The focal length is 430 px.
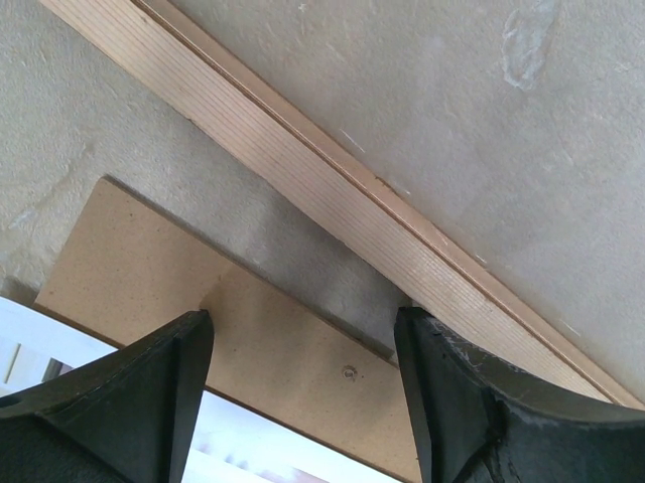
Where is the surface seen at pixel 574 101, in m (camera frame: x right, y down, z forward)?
(0.074, -0.041, 0.126)

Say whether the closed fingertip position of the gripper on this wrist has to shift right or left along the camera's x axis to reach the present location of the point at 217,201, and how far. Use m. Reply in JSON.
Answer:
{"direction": "left", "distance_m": 0.029}

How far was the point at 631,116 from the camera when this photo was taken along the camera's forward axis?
0.413ft

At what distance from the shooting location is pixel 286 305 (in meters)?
0.15

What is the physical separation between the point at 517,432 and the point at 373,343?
0.300 feet

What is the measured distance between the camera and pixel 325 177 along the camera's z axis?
5.29 inches

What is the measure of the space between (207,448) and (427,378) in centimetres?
9.8

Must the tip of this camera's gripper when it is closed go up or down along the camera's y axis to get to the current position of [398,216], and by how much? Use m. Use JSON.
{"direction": "up", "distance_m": 0.034}

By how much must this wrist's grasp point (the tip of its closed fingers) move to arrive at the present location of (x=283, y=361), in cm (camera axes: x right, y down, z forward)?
(-0.8, 1.7, 0.8)

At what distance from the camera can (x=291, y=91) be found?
12.9 cm

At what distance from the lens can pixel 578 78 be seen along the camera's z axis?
0.406ft

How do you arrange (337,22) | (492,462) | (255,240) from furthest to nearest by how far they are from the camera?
(255,240)
(337,22)
(492,462)

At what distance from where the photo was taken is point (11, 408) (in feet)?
0.22

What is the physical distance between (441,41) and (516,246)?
0.07 m

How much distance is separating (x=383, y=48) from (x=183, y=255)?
3.56 inches

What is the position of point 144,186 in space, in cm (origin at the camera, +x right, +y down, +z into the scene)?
(-5.8, -1.8, 14.1)

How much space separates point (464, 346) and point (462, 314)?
0.05 m

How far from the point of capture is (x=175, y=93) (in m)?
0.13

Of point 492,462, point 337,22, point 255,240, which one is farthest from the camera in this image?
point 255,240

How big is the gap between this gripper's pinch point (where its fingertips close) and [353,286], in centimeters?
1.9

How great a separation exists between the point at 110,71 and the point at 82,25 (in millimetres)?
14

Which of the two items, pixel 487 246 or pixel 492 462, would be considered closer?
pixel 492 462

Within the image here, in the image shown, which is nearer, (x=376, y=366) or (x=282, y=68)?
(x=282, y=68)

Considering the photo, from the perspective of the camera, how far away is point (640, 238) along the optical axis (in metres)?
0.14

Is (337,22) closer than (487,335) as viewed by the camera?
Yes

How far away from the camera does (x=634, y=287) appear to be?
14.2cm

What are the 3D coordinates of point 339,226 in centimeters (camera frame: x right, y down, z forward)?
(0.5, -0.5, 13.9)
